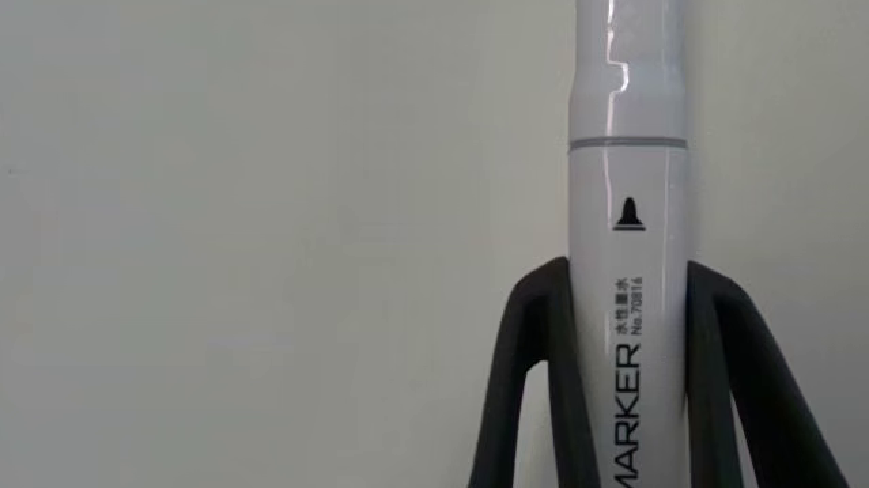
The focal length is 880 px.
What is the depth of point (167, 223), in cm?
16.7
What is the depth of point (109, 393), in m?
0.170
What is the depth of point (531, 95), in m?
0.154
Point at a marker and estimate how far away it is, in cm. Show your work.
Pixel: (630, 91)
Endpoints: (573, 286), (685, 283)
Span in pixels = sqrt((685 - 573)^2 + (286 - 283)^2) = 112 px
Real span: about 1.5 cm
Distance = focal length * real span / span in pixels = 880 * 1.5 / 112 = 11.8 cm
